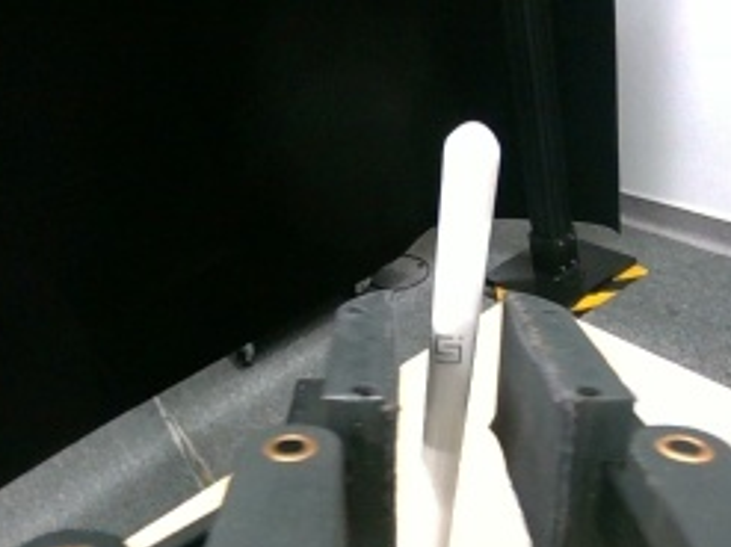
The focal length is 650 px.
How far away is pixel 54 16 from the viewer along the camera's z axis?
3.717 ft

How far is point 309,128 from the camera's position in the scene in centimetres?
149.5

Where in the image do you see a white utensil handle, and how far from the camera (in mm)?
(457,273), 108 mm

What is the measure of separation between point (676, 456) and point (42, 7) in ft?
4.205

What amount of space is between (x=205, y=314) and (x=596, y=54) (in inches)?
41.28

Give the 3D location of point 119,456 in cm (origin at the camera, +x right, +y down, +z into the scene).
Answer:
(-58.0, 43.6, 152.3)

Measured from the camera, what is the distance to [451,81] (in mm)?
1641

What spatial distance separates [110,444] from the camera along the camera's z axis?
157.0 cm

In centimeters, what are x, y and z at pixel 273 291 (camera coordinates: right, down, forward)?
(-22.6, 4.6, 161.3)

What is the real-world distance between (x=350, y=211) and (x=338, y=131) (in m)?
0.211

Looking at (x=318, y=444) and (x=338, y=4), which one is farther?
(x=338, y=4)

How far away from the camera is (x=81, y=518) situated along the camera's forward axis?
4.515 feet

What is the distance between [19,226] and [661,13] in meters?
1.458

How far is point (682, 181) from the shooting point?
166.0 cm

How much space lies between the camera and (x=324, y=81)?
146.6cm

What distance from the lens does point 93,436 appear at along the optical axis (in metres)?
1.620

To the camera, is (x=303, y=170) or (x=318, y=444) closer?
(x=318, y=444)

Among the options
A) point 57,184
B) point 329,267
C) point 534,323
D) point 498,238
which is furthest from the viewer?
point 498,238
